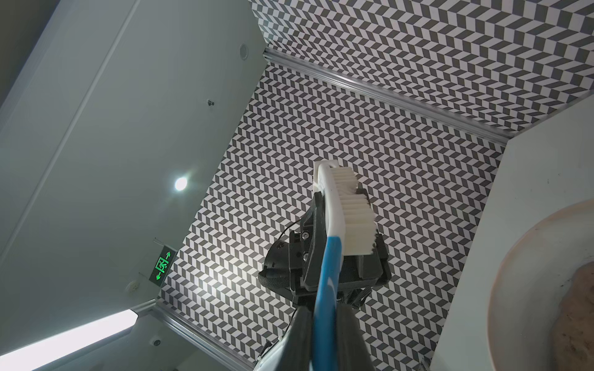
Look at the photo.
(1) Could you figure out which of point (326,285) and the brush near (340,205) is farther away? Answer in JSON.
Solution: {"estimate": "brush near (340,205)"}
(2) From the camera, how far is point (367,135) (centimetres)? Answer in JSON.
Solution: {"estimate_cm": 74.4}
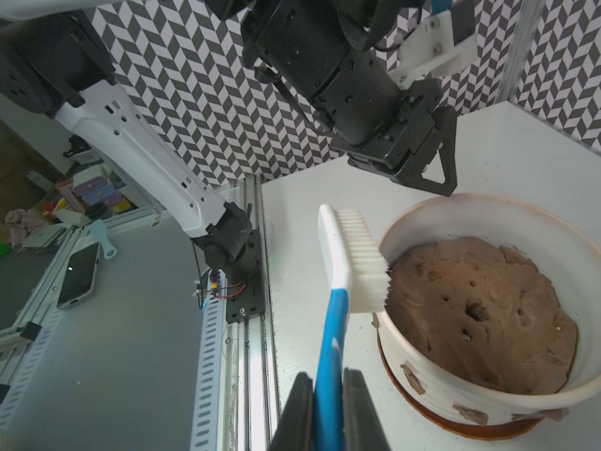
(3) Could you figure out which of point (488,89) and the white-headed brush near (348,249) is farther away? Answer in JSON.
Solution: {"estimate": "point (488,89)"}
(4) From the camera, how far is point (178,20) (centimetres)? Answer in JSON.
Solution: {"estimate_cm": 47.6}
